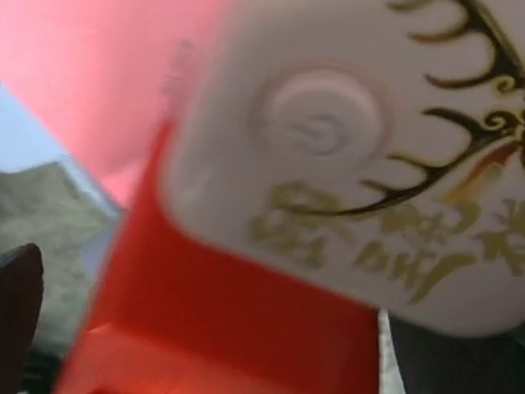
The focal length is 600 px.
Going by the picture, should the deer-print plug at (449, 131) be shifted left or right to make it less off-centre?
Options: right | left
left
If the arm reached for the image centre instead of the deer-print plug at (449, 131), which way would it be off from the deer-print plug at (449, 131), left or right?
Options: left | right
left
